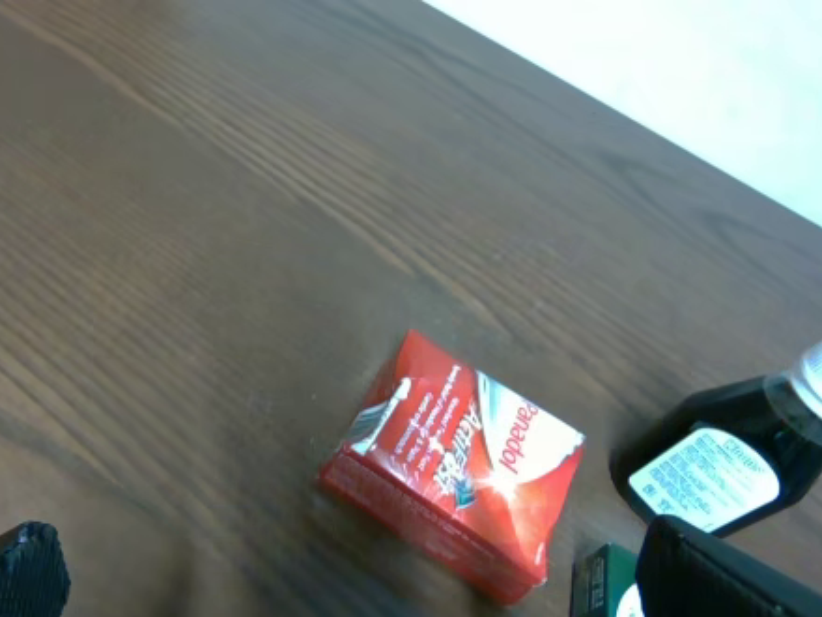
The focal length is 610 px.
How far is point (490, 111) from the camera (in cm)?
46.9
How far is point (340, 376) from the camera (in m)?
0.270
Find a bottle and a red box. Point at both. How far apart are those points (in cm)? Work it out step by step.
Bottle: pixel (725, 464), depth ≈ 23.1 cm
Red box: pixel (454, 460), depth ≈ 21.9 cm
Offset in the image plane ≈ 10.7 cm
Depth offset = 23.1 − 21.9 = 1.2 cm
Total distance = √(offset in the image plane² + depth offset²) = √(10.7² + 1.2²) = 10.8 cm
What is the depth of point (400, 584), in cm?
22.0
